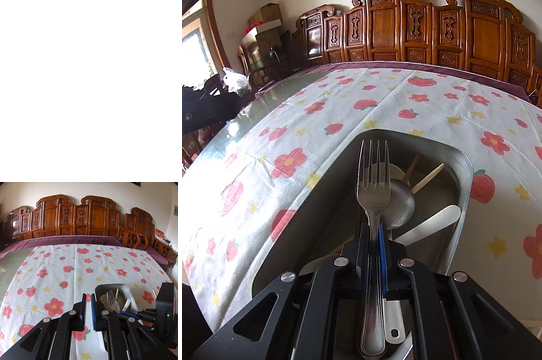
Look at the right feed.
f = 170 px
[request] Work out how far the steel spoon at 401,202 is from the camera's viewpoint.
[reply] 14.6 centimeters
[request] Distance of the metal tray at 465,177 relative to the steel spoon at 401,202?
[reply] 6.6 centimeters
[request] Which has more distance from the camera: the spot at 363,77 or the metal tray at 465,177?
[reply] the spot at 363,77
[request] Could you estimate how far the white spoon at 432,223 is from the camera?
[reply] 12.5 centimeters
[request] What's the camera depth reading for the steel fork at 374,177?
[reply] 14.4 centimeters
